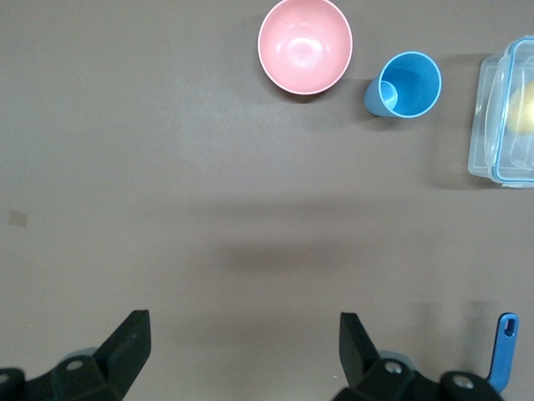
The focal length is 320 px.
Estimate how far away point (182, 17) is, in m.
0.499
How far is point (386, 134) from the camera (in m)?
0.534
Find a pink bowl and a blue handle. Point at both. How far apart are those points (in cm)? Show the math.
Pink bowl: at (304, 39), depth ≈ 49.5 cm
Blue handle: at (509, 321), depth ≈ 49.8 cm
Gap across the image ≈ 54.0 cm
Depth gap = 49.8 − 49.5 = 0.3 cm
Total distance = √(gap across the image² + depth gap²) = √(54.0² + 0.3²) = 54.0 cm
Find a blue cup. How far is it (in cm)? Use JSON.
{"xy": [405, 91], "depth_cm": 49.6}
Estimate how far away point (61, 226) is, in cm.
54.4
